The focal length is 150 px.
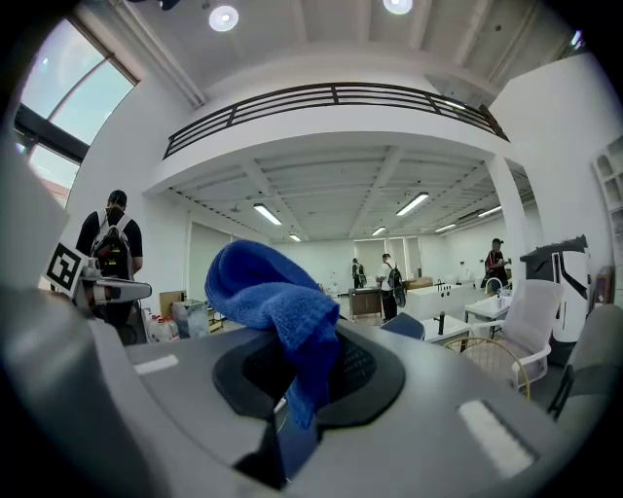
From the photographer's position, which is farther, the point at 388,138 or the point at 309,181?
the point at 309,181

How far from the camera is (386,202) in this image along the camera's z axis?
11.288ft

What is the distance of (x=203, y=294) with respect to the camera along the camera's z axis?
3117 mm

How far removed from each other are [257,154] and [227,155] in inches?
13.81

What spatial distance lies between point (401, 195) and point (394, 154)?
1.785 metres

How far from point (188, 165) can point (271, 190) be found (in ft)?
4.588

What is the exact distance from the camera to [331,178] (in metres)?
2.435

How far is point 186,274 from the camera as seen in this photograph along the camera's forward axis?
257.2cm

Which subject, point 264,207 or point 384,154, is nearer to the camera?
point 384,154

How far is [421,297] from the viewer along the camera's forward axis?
119.91 inches

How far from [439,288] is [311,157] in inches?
166.18

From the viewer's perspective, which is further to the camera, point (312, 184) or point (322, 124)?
point (312, 184)

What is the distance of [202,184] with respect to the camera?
2188 millimetres

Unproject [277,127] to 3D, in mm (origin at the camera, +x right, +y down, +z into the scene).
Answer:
(-379, -1256, 1288)

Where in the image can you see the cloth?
(277,302)

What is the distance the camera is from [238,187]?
8.079ft

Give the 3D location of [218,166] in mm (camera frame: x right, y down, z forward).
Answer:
(-1191, -997, 1522)

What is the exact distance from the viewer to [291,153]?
5.853 ft
